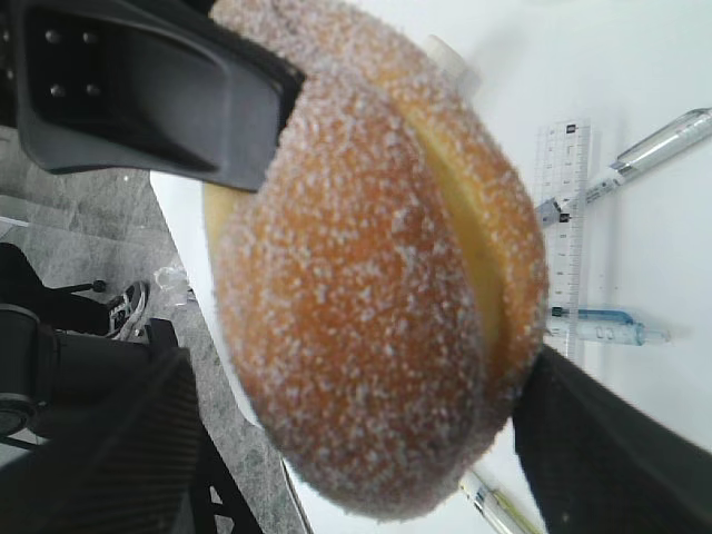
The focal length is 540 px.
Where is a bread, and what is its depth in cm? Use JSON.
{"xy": [379, 273], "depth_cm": 8.3}
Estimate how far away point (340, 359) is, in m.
0.08
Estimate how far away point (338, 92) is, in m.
0.09
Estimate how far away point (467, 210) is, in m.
0.09
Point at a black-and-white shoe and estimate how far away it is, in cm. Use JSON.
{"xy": [127, 306], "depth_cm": 213.8}
